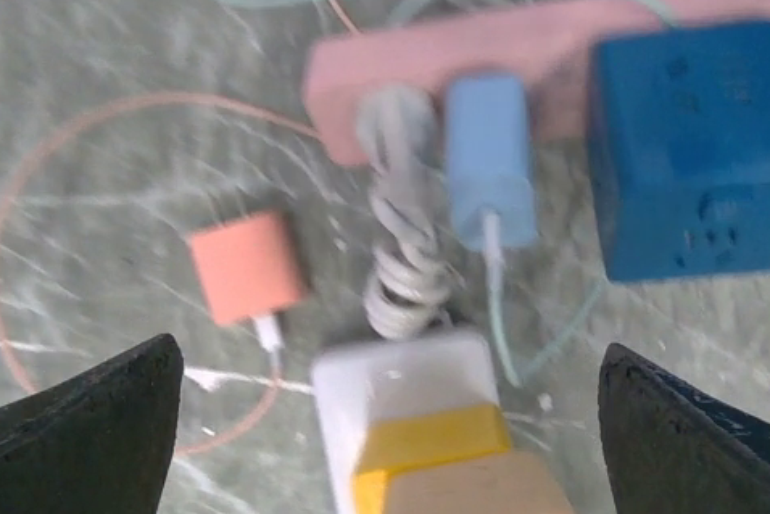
<question>Which half of the photo, right or left, would you crop off to keep the pink power strip at (x=532, y=39)?</question>
<answer>left</answer>
<question>Once the photo is flipped left to right, which side of the frame holds the pink power strip at (x=532, y=39), left or right?</question>
<answer>left</answer>
